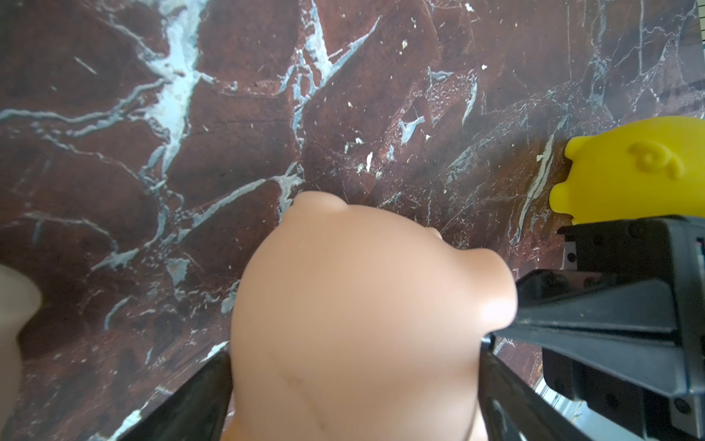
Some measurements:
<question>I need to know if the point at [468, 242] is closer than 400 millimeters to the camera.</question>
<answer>yes</answer>
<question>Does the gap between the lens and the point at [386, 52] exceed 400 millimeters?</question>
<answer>no</answer>
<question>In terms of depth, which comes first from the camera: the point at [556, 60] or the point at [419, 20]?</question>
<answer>the point at [419, 20]</answer>
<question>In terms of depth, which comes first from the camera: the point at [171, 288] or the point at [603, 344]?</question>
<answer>the point at [603, 344]</answer>
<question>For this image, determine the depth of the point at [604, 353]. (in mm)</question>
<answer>108 millimeters</answer>
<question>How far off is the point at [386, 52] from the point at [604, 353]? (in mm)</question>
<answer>189 millimeters</answer>
